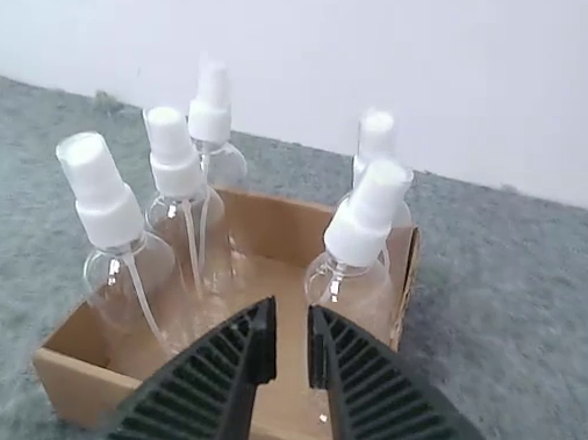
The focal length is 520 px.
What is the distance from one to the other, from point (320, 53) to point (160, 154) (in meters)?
0.234

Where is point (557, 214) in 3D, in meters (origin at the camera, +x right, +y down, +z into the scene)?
(0.208, -0.005, 0.401)

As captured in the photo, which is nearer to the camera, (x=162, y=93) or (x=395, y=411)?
(x=395, y=411)

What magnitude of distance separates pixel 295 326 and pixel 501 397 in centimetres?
12.2

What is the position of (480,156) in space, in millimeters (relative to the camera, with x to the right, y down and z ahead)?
(153, -53, 421)

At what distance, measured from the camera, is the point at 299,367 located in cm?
29.5

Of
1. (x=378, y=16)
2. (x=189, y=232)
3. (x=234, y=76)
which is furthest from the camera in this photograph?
(x=234, y=76)

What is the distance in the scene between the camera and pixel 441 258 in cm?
36.4

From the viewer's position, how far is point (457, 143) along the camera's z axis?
42.4cm

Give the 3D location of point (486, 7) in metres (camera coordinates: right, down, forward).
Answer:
(0.135, -0.149, 0.358)

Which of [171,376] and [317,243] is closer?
[171,376]

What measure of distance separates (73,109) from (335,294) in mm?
425

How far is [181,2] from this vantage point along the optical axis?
17.98 inches

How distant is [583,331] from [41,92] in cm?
55.7

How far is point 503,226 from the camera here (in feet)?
1.279

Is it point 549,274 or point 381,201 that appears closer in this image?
point 381,201

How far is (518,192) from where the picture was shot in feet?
1.394

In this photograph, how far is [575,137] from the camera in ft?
1.251

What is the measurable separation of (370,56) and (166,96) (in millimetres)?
216

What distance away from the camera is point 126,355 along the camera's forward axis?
286mm

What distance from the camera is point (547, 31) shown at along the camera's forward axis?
350 millimetres

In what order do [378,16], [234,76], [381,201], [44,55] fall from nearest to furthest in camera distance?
[381,201] → [378,16] → [234,76] → [44,55]

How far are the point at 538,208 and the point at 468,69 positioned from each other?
0.410 ft
